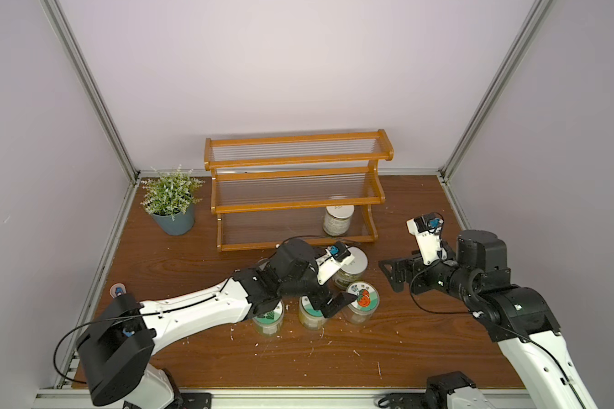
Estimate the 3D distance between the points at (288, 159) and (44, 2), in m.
0.701
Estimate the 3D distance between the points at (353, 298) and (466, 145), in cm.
75.8
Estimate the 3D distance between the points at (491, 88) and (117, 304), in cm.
112.1
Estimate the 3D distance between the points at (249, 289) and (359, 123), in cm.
74.5
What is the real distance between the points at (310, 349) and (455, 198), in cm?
80.1
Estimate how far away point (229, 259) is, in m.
1.006
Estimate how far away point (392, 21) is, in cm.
88.3
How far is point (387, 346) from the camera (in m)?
0.844
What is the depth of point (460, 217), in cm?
115.9
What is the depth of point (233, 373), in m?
0.813
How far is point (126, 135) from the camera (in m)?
1.165
